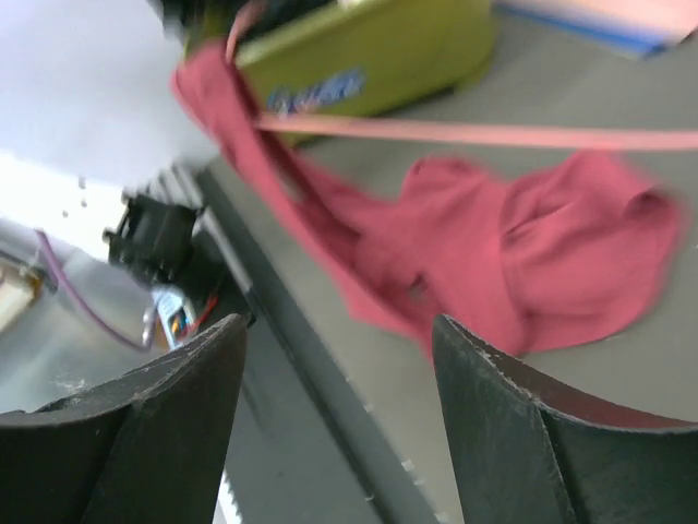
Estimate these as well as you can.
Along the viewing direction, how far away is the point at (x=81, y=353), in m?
0.611 m
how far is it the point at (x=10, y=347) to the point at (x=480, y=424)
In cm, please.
84.9 cm
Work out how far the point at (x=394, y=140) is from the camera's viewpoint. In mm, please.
539 mm
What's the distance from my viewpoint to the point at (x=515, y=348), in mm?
345 mm
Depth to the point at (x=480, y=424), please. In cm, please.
9.8 cm
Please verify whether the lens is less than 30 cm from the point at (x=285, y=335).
nope
